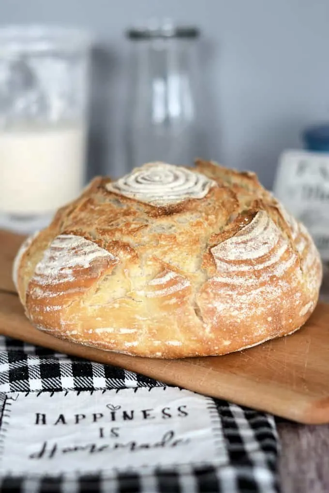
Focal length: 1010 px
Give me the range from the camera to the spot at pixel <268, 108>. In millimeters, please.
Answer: Roughly 1062 mm from the viewpoint.
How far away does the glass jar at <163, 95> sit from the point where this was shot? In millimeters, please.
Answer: Roughly 1019 mm from the viewpoint.
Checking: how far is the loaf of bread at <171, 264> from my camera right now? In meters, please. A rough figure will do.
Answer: It's about 0.71 m away.
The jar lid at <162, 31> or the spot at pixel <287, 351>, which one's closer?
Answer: The closer one is the spot at pixel <287, 351>.
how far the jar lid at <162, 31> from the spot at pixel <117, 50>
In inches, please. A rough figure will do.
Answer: I'd say 5 in.
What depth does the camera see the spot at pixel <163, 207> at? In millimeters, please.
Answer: I'd say 734 mm.
